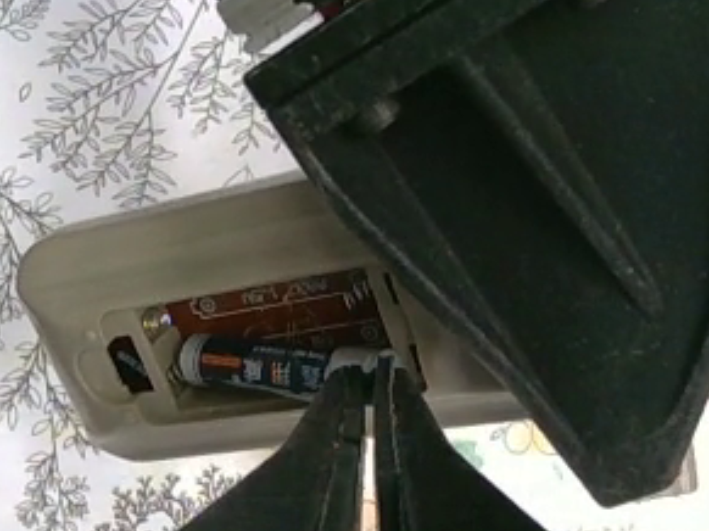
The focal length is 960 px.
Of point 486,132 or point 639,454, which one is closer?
point 486,132

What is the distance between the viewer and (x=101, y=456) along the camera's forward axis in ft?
0.838

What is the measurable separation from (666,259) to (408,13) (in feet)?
0.156

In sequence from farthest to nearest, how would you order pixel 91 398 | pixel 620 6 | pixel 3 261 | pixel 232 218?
pixel 3 261, pixel 91 398, pixel 232 218, pixel 620 6

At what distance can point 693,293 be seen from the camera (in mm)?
123

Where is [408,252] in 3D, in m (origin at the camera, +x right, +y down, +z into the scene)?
(0.007, -0.002, 0.121)

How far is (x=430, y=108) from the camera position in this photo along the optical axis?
0.381 ft

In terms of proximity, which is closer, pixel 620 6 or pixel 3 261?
pixel 620 6

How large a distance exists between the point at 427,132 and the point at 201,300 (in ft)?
0.205

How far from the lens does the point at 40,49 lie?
0.276 m

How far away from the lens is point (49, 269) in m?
0.171

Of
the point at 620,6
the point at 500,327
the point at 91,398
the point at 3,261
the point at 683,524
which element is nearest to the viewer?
the point at 620,6

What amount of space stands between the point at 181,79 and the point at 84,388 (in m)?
0.132

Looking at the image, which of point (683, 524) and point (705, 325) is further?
point (683, 524)

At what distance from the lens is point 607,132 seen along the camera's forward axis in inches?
4.46

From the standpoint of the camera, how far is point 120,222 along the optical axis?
0.544 feet

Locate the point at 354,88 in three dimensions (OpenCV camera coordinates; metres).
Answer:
(0.000, -0.019, 0.104)

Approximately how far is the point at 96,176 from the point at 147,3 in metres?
0.056

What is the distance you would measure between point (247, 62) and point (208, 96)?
0.017 meters

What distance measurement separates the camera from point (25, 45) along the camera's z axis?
0.275 metres

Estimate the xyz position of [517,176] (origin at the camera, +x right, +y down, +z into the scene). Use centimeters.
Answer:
(2.0, -1.1, 11.8)

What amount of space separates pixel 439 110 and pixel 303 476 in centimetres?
4.6

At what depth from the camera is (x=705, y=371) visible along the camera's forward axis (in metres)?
0.127
